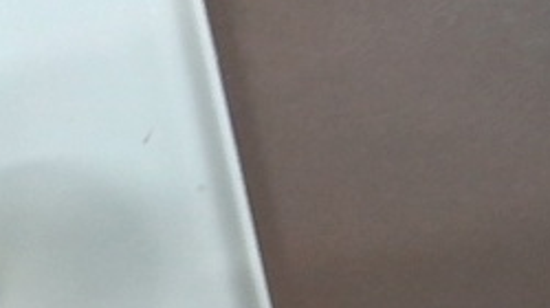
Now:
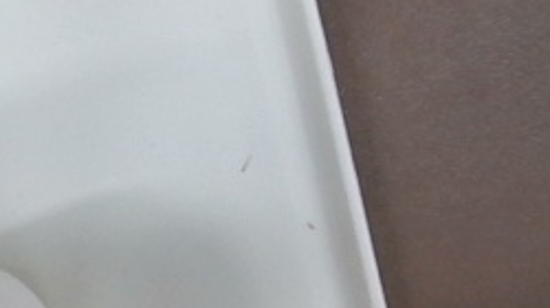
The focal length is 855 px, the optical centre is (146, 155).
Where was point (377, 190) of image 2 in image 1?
[255, 158]
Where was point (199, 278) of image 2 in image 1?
[109, 231]
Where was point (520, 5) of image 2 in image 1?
[373, 6]
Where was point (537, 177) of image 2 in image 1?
[385, 147]
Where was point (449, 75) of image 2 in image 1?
[315, 63]
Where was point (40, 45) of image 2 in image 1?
out of view
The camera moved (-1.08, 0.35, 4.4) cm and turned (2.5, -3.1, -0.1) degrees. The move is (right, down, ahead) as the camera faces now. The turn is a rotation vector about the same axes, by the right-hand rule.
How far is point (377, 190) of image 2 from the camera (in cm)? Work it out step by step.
In image 1: (255, 158)
Lens distortion: small
With the camera's turn undone = (255, 158) rotated by (-2.5, 3.1, 0.1) degrees = (303, 196)
Parallax in x = 303 - 377 = -74 px
Pixels from centre = 303 - 146 = 157 px
Depth = (focal length · move right - pixels from centre · move ahead) / parallax = (855 · (-1.08) - 157 · 4.4) / (-74) = (-923.4 - 690.8) / (-74) = -1614.2 / (-74) = 21.8 cm
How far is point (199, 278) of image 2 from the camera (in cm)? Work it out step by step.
In image 1: (109, 231)
Lens distortion: small
With the camera's turn undone = (109, 231) rotated by (-2.5, 3.1, 0.1) degrees = (155, 269)
Parallax in x = 155 - 199 = -44 px
Pixels from centre = 155 - 146 = 9 px
Depth = (focal length · move right - pixels from centre · move ahead) / parallax = (855 · (-1.08) - 9 · 4.4) / (-44) = (-923.4 - 39.6) / (-44) = -963 / (-44) = 21.9 cm
